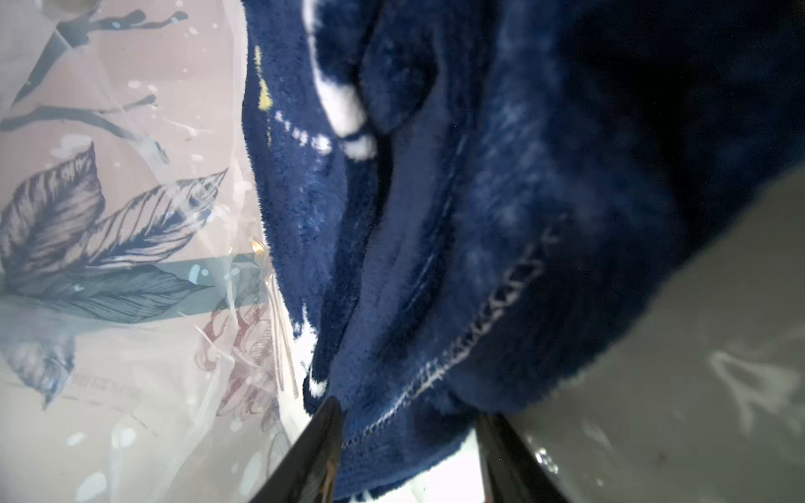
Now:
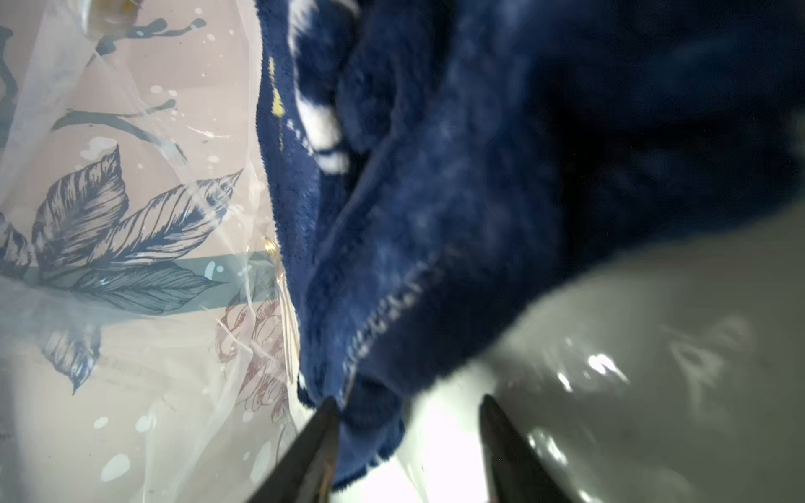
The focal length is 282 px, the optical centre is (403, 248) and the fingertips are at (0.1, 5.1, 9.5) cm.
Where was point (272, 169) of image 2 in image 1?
[259, 167]
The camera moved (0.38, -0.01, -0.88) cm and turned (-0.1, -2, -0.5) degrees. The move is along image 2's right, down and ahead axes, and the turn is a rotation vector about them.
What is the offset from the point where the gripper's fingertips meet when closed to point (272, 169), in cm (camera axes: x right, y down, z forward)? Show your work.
Match in image 1: (259, 167)
Lens distortion: small
Corrected for the turn = (259, 167) rotated by (0.1, 2, 0.5) degrees = (272, 167)
Parallax in y = 167 - 169 = -2 px, too small to triangulate
Depth by eye ≈ 27.7 cm
Right of the camera ≈ -12.9 cm
Down from the camera ≈ -7.2 cm
From the fingertips = (right, down, depth) - fingertips = (-12.9, -7.2, 27.7) - (0.1, 5.1, 9.5) = (-13.0, -12.3, 18.2) cm
Between the fingers? no
